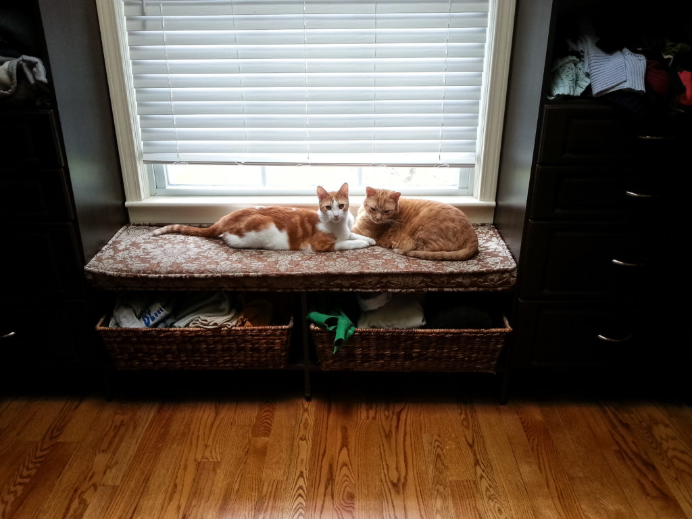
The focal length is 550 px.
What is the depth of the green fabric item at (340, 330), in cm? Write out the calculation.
Endpoints: (310, 311), (338, 350)
Actual span ≈ 16.0 cm
Span in the image = sqrt((338 - 310)^2 + (350 - 311)^2) = 48 px
Depth = focal length * actual span / span in the image = 550 * 16.0 / 48 = 183.3 cm
